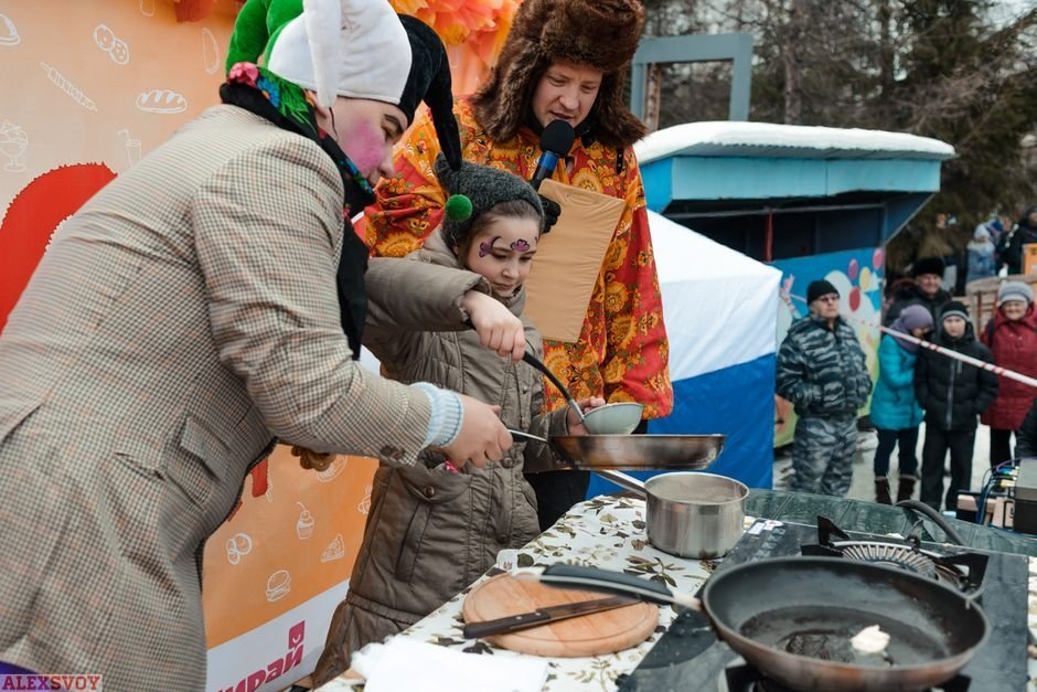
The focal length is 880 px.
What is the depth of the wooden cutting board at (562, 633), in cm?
131.2
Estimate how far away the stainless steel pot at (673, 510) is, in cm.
161.1
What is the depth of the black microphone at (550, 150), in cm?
233.2
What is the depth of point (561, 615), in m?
1.301
